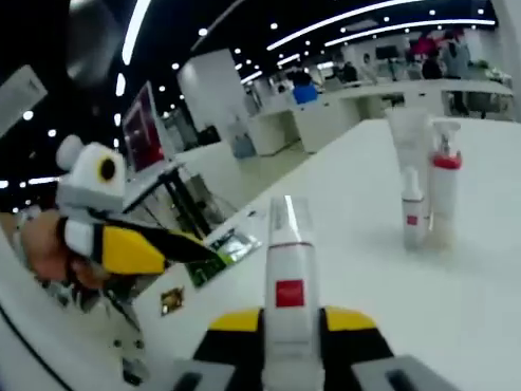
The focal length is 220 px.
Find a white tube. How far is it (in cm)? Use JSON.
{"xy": [290, 295], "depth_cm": 10.4}
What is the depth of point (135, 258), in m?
0.105
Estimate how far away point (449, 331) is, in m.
0.167
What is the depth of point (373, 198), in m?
0.427
